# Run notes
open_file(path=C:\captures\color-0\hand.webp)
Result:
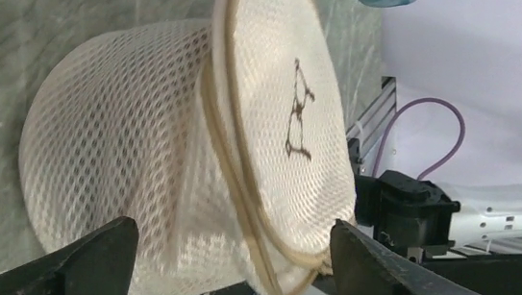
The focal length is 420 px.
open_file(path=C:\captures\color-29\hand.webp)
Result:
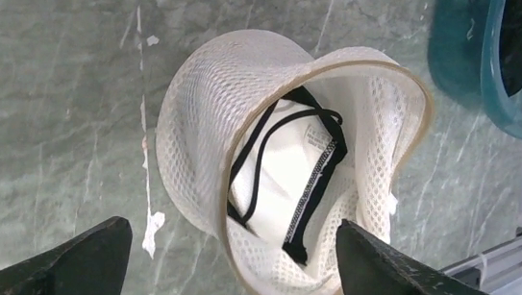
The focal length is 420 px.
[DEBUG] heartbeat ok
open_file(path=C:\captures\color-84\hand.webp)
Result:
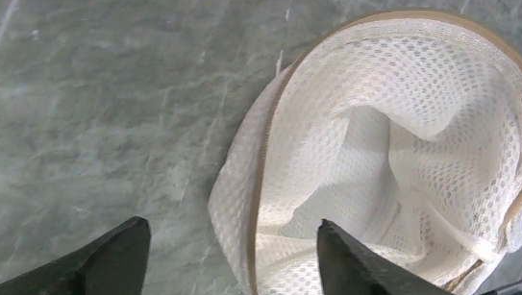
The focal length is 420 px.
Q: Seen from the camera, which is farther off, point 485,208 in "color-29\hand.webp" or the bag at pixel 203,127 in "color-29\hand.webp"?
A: point 485,208 in "color-29\hand.webp"
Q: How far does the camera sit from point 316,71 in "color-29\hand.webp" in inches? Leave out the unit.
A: 6.9
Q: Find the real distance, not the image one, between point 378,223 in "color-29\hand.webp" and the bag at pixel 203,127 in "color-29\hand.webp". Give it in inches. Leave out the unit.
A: 5.5
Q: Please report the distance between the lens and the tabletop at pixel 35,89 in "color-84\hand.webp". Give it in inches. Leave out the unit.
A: 6.7
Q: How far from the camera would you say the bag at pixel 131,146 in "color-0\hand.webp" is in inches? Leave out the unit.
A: 6.8
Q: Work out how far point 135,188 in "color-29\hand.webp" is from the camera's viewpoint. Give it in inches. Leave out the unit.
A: 11.2
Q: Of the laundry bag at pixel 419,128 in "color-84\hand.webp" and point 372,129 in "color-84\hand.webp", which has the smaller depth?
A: laundry bag at pixel 419,128 in "color-84\hand.webp"
